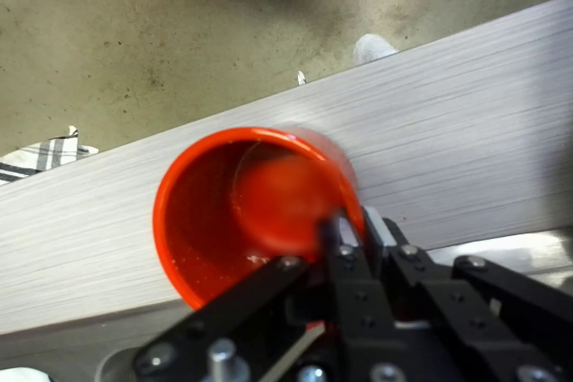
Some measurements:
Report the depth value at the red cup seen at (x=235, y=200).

~23.0 cm

